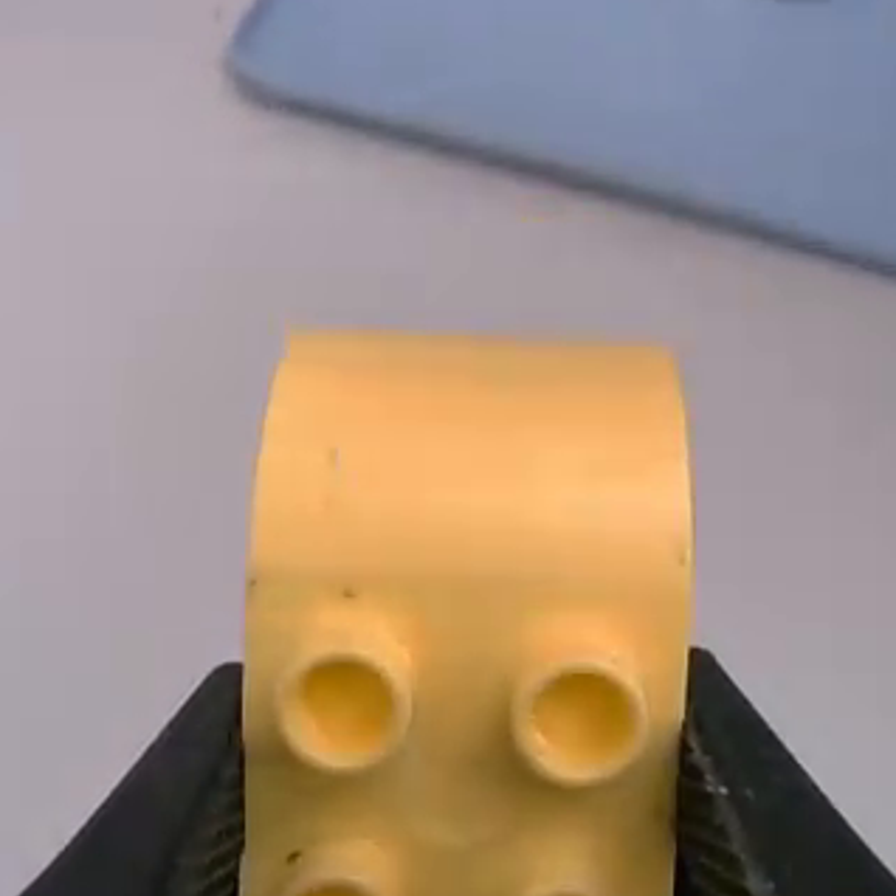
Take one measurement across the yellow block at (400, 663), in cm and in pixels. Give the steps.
Physical size ≈ 3.1 cm
Edges: (247, 659), (684, 673)
Size in pixels = √((684 - 247)² + (673 - 659)²) = 437 px
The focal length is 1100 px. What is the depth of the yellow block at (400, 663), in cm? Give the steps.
Distance = focal length · physical size / size in pixels = 1100 · 3.1 / 437 = 7.8 cm
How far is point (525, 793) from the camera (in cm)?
7.9
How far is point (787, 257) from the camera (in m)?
0.492
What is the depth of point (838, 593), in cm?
38.0
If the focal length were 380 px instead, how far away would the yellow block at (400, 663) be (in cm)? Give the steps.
Distance = focal length · physical size / size in pixels = 380 · 3.1 / 437 = 2.7 cm
